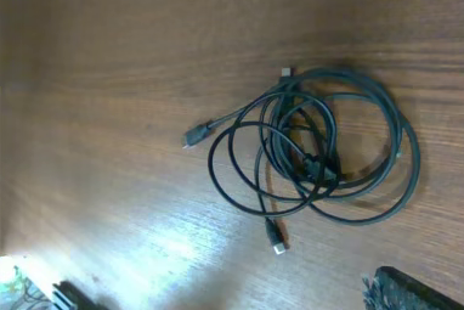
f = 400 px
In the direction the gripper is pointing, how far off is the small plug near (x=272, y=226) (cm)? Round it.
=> 20 centimeters
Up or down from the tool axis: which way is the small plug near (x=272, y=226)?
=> Down
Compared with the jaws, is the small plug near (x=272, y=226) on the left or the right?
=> Right
